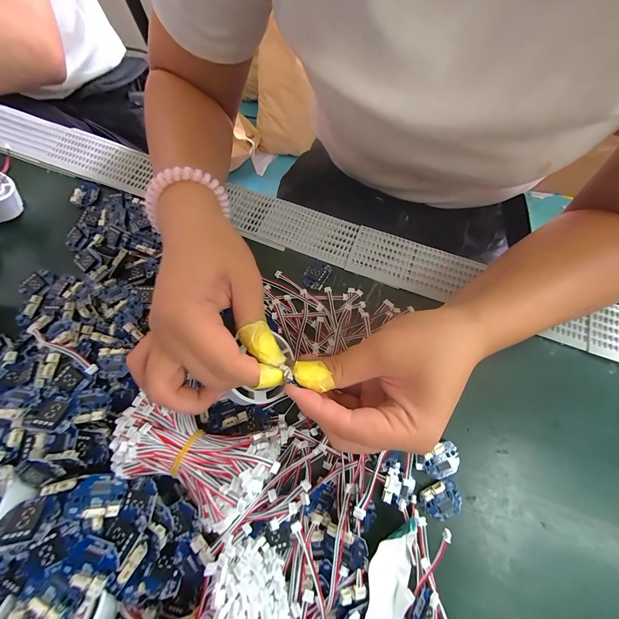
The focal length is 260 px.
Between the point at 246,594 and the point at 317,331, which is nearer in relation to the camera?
the point at 246,594

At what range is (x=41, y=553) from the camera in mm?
146

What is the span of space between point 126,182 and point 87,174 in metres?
0.039

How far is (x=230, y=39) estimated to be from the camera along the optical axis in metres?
0.198

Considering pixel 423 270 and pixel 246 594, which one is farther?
pixel 423 270

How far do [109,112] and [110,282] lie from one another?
0.479 metres

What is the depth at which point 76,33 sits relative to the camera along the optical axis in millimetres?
423

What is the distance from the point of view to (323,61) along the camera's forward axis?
0.180 meters

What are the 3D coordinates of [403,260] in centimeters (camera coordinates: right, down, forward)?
(9.0, -4.7, 25.4)

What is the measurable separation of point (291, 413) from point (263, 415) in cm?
2.2

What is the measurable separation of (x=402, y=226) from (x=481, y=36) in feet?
0.606

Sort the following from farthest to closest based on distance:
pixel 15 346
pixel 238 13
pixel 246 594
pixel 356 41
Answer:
1. pixel 15 346
2. pixel 238 13
3. pixel 356 41
4. pixel 246 594

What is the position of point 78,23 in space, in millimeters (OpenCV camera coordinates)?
(-369, -457, 423)

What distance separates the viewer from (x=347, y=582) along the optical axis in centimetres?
16.7

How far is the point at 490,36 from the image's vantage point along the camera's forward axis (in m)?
0.143

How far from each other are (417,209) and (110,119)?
1.950 ft

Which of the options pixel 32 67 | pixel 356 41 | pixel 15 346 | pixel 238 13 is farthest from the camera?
pixel 32 67

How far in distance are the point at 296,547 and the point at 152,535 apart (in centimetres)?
9.0

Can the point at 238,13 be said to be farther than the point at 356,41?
Yes

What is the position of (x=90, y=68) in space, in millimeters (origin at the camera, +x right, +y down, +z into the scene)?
(-374, -411, 451)

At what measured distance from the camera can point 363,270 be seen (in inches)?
9.88

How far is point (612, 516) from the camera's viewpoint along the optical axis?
0.635ft

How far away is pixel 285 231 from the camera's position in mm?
264
